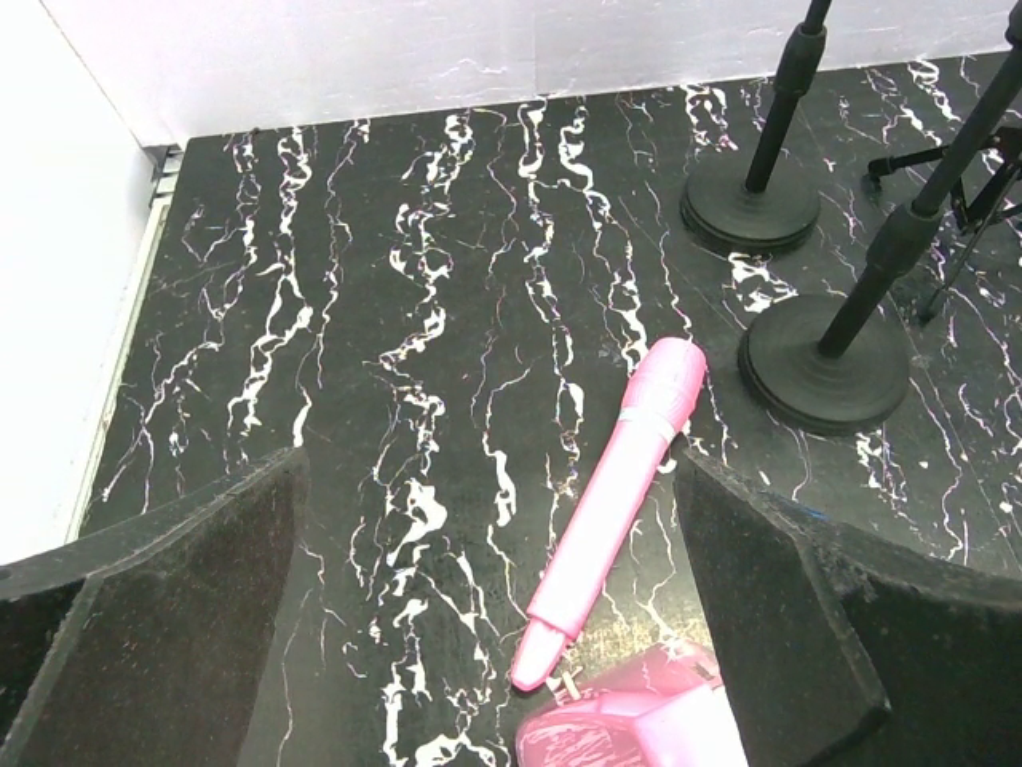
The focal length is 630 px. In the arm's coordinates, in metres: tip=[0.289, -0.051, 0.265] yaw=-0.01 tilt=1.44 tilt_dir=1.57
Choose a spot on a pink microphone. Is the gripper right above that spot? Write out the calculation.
Pink microphone: pixel (665, 384)
Going straight down, the gripper lands at: (518, 643)
Offset right in the image: about 0.095 m
Offset up in the image: about 0.150 m
Image right, in the arm's axes = (cos(yaw), sin(yaw)) = (cos(-0.01), sin(-0.01)) = (1.000, -0.010)
Image up, in the arm's axes = (-sin(yaw), cos(yaw)) = (0.010, 1.000)
Move = offset right * image right + offset up * image up = 0.095 * (1.000, -0.010) + 0.150 * (0.010, 1.000) = (0.097, 0.149) m
Goal = tip + move = (0.289, -0.051) + (0.097, 0.149) = (0.386, 0.098) m
Length of the move = sqrt(0.097^2 + 0.149^2) = 0.178 m
Lined up (within 0.02 m)? 0.178 >= 0.02, so no
